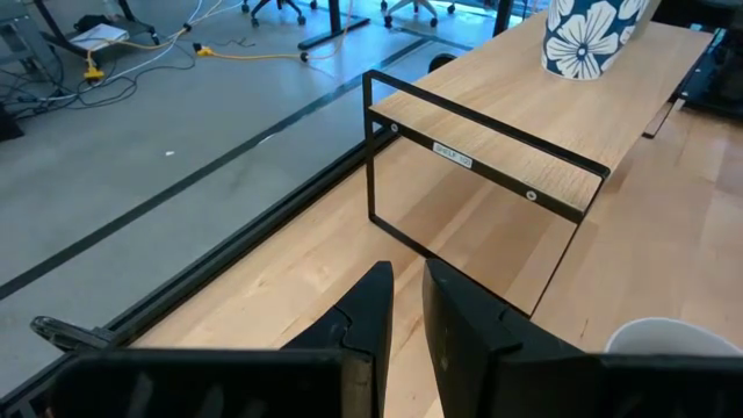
If you want to line up with the white flowered mug located at [586, 28], is it a left or a right move? Answer in a sentence.
Answer: Measured against the claw, the white flowered mug located at [586, 28] lies right.
If the hand keeps moving straight where it points, how far until the fingertips are level with the white flowered mug located at [586, 28]? A rough figure will do. Answer in a sentence.
Answer: Counting only the direction the gripper points, the white flowered mug located at [586, 28] is ahead of the jaw tips by 28 cm.
